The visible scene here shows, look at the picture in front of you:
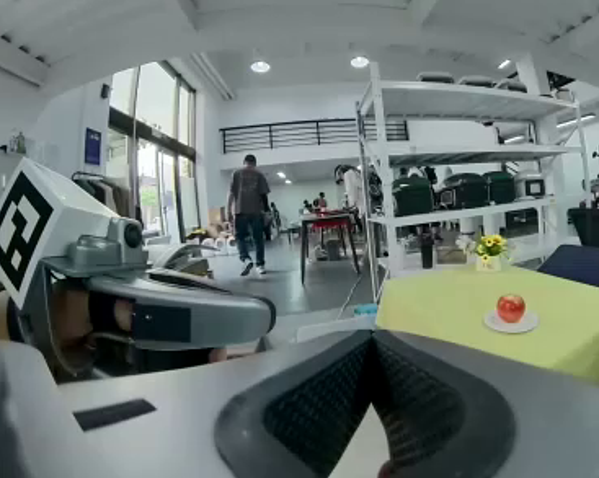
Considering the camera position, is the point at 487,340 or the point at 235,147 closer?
the point at 487,340

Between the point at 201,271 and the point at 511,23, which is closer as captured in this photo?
the point at 511,23

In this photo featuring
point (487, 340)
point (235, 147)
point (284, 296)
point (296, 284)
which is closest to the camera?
point (487, 340)

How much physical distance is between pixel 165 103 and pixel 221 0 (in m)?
4.536

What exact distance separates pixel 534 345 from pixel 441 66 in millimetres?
7006

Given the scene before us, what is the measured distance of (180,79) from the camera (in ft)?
18.257

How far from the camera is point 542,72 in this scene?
1482 mm

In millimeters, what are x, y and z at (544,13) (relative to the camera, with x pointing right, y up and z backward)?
(2237, 2235, -1029)

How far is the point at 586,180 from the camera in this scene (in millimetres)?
1195

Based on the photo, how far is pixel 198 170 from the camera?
6416mm

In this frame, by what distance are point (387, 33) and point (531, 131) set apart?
1.882 meters

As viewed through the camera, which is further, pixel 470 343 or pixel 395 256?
pixel 395 256

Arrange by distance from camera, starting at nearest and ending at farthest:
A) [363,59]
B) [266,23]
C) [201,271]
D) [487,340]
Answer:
1. [487,340]
2. [266,23]
3. [201,271]
4. [363,59]

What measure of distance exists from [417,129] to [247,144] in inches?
195.04

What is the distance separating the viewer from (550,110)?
1.304 meters

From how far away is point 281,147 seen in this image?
7.065 metres

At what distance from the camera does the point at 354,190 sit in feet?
10.154

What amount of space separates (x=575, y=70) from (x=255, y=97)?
7.663m

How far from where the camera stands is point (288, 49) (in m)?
5.511

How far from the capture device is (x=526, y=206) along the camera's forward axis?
128.4 cm

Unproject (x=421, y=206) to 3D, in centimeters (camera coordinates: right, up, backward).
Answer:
(78.4, 20.5, -145.3)

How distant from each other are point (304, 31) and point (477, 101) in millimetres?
1546

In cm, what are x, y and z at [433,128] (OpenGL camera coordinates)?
(332.8, 286.3, -528.4)
